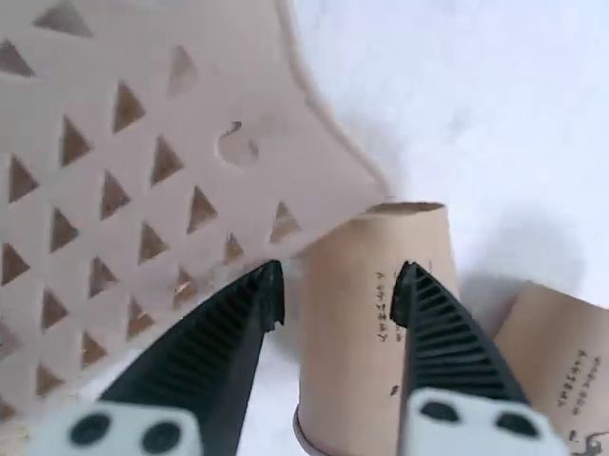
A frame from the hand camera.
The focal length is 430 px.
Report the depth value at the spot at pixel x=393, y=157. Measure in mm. 187mm
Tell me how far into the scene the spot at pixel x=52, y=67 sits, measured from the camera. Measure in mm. 109mm
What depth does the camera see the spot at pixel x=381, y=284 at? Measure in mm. 151mm
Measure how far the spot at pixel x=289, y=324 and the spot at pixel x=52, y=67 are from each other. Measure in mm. 138mm
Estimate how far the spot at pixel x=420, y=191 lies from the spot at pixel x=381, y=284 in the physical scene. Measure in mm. 58mm
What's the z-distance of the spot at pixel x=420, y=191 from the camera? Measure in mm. 190mm
